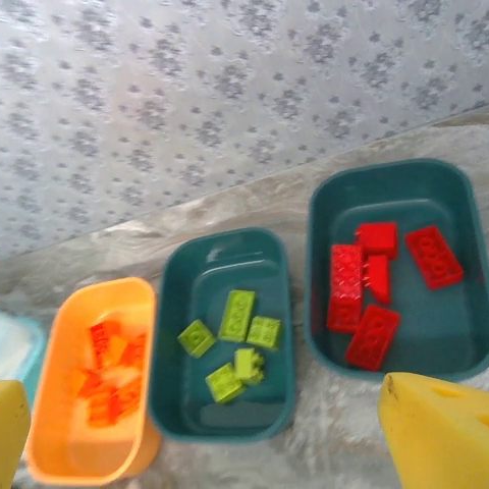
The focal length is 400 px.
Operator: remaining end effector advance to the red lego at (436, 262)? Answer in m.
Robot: 0.301 m
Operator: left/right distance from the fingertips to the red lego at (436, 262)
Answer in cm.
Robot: right by 25.2 cm
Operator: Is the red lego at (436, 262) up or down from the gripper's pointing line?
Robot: down
